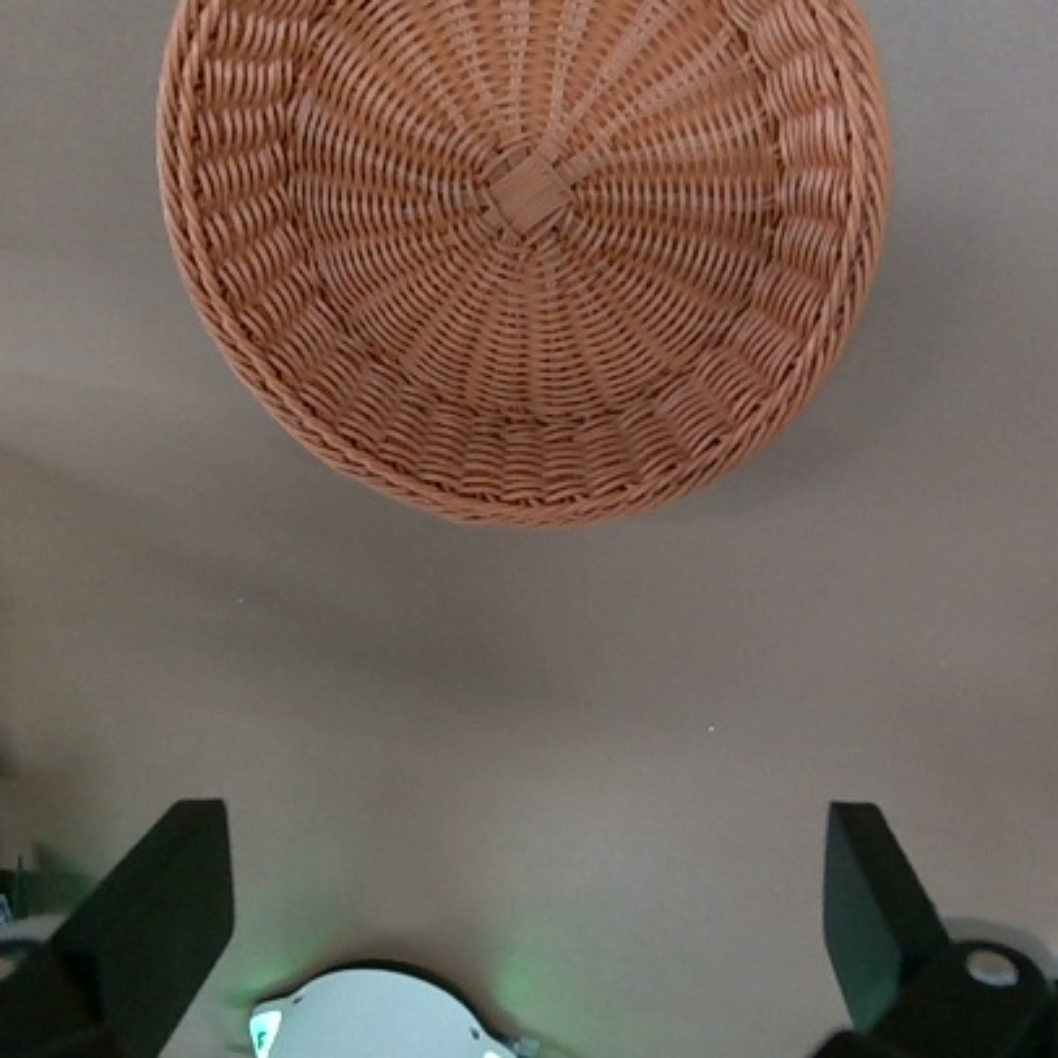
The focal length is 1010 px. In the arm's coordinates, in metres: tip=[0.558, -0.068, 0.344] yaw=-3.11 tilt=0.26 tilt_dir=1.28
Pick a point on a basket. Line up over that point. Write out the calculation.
Basket: pixel (522, 178)
Spot straight below the gripper: (640, 314)
Gap right in the picture ≈ -0.051 m
Gap up in the picture ≈ 0.061 m
Picture right, in the arm's axes = (cos(yaw), sin(yaw)) = (cos(-3.11), sin(-3.11)) = (-1.000, -0.032)
Picture up, in the arm's axes = (-sin(yaw), cos(yaw)) = (0.032, -1.000)
Move = gap right × picture right + gap up × picture up = -0.051 × (-1.000, -0.032) + 0.061 × (0.032, -1.000) = (0.053, -0.059) m
Goal = tip + move = (0.558, -0.068) + (0.053, -0.059) = (0.611, -0.127) m
Length of the move = √(0.053² + (-0.059)²) = 0.079 m
Lined up already (within 0.02 m)? 0.079 ≥ 0.02, so no
